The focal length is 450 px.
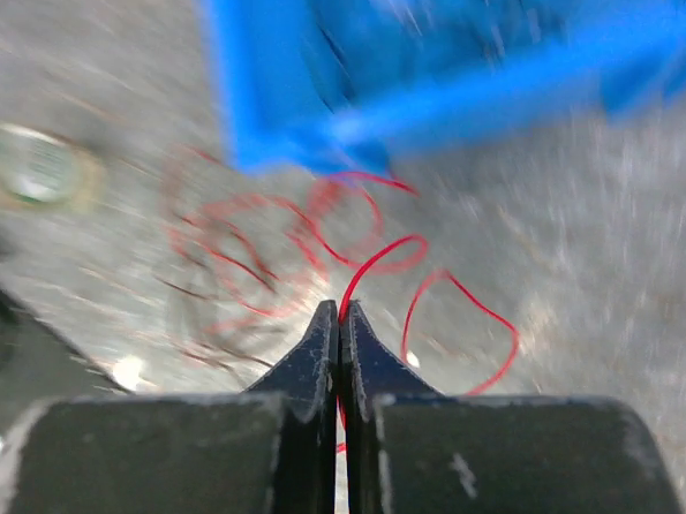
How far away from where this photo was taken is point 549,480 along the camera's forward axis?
30 mm

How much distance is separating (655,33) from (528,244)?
133mm

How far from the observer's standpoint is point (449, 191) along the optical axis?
0.879ft

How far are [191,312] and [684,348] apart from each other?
306 millimetres

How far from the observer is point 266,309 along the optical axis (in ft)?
1.019

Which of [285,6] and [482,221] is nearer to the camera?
[285,6]

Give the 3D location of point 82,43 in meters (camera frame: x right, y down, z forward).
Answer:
(-0.207, -0.170, 0.356)

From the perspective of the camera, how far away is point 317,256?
297mm

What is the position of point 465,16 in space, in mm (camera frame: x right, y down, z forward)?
(70, -137, 255)

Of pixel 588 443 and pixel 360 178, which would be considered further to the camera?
pixel 360 178

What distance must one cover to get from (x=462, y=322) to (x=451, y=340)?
0.013m

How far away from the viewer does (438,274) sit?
0.271 m

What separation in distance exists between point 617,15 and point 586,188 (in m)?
0.090

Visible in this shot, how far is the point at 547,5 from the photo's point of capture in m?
0.242

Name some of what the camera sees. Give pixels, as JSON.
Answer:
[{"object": "red wire", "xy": [376, 264]}]

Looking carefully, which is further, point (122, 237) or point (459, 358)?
point (122, 237)

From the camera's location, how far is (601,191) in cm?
24.1

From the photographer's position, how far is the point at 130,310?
0.349 metres
